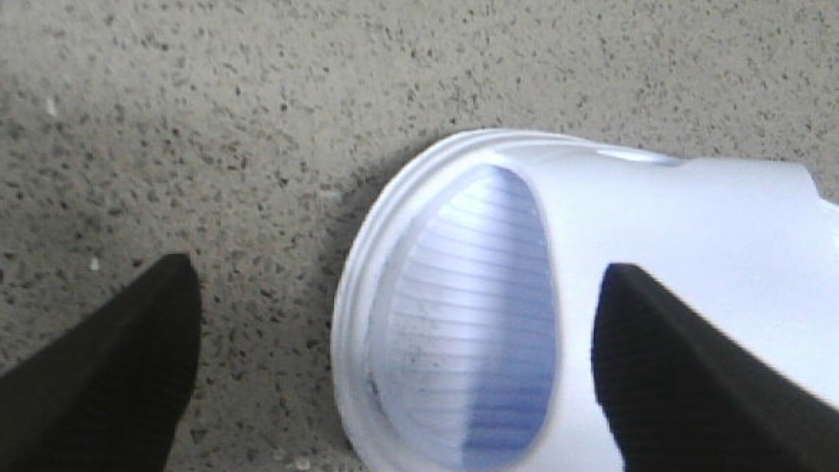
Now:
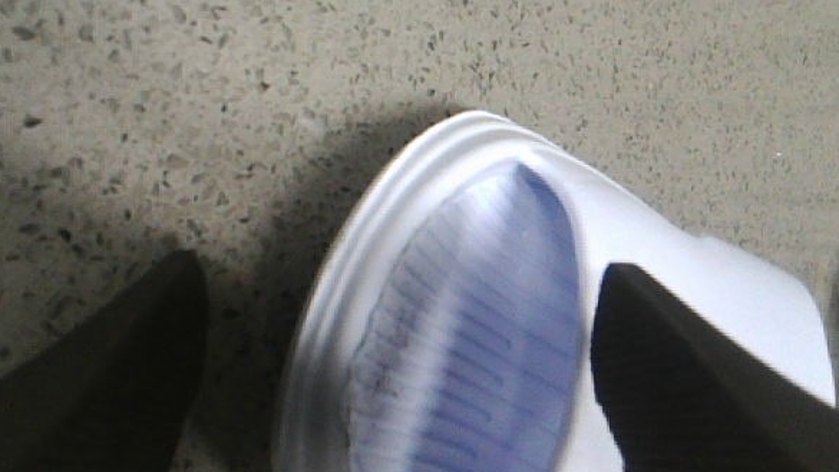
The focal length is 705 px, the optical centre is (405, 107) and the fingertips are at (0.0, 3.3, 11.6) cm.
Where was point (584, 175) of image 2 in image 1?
[553, 152]
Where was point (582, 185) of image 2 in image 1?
[546, 163]
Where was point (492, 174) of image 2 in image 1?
[470, 181]
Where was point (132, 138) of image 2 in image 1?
[203, 250]
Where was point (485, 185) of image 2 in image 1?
[467, 192]
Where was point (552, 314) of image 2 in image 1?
[537, 289]
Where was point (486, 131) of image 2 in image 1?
[455, 149]
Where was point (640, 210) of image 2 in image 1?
[611, 160]
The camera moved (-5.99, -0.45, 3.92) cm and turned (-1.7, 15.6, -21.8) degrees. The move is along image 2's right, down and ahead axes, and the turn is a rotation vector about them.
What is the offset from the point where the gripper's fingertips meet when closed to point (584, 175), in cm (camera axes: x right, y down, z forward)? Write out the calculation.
Match in image 1: (553, 152)
Lens distortion: small
Corrected for the turn = (553, 152) rotated by (1.7, -15.6, 21.8) degrees = (340, 146)
Shift in x = 340 − 584 = -244 px
Pixels from centre = 340 − 405 = -65 px
Depth = (focal length × move right − pixels from centre × move ahead) / shift = (705 × (-5.99) − (-65) × 3.92) / (-244) = (-4222.95 − (-254.8)) / (-244) = -3968.15 / (-244) = 16.3 cm
Right of the camera = (x − centre x) × depth / focal length = (584 − 405) × 16.3 / 705 = 4.1 cm
Down from the camera = (y − centre y) × depth / focal length = (175 − 107) × 16.3 / 705 = 1.6 cm
Offset = (right, down, depth) − fingertips = (4.1, 1.6, 16.3) − (0.0, 3.3, 11.6) = (4.1, -1.7, 4.7) cm
Between the fingers? no
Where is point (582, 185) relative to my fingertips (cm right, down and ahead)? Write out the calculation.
Match in image 1: (546, 163)
Lens distortion: small
Corrected for the turn = (546, 163) rotated by (1.7, -15.6, 21.8) degrees = (330, 153)
Shift in x = 330 − 582 = -252 px
Pixels from centre = 330 − 405 = -75 px
Depth = (focal length × move right − pixels from centre × move ahead) / shift = (705 × (-5.99) − (-75) × 3.92) / (-252) = (-4222.95 − (-294)) / (-252) = -3928.95 / (-252) = 15.6 cm
Right of the camera = (x − centre x) × depth / focal length = (582 − 405) × 15.6 / 705 = 3.9 cm
Down from the camera = (y − centre y) × depth / focal length = (185 − 107) × 15.6 / 705 = 1.7 cm
Offset = (right, down, depth) − fingertips = (3.9, 1.7, 15.6) − (0.0, 3.3, 11.6) = (3.9, -1.6, 4.0) cm
Between the fingers? no
